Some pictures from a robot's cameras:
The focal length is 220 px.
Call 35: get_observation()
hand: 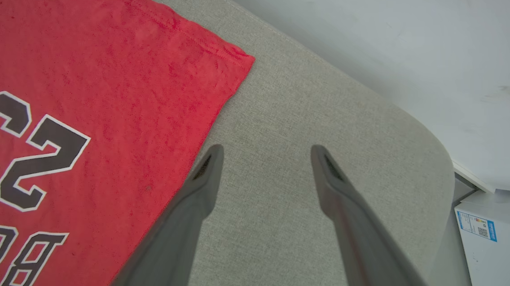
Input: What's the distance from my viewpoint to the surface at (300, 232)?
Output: Roughly 9.7 in from the viewpoint.
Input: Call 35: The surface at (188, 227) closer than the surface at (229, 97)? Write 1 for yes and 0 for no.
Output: 1
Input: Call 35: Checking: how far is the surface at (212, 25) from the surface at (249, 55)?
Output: Looks like 2.1 in.
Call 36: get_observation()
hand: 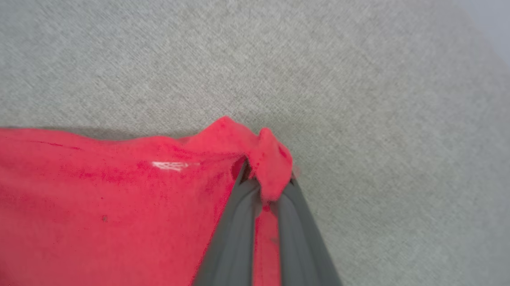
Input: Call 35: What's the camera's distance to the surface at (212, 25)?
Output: Roughly 9.6 in.
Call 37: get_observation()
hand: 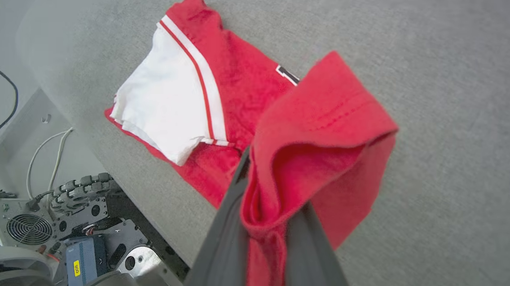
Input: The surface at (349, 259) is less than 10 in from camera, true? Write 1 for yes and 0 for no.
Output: 1
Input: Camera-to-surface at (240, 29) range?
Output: It's roughly 10.0 in from the lens.
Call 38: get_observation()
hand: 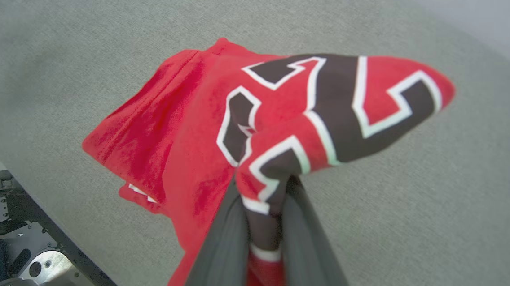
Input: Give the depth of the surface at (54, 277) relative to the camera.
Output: Maybe 16.1 in.
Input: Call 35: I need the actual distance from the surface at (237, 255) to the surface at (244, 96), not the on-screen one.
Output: The distance is about 6.6 in.
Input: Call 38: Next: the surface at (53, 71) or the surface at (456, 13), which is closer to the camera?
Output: the surface at (53, 71)
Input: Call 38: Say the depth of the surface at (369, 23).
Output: I'd estimate 10.6 in.
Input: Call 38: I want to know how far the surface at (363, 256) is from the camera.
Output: Looks like 8.1 in.
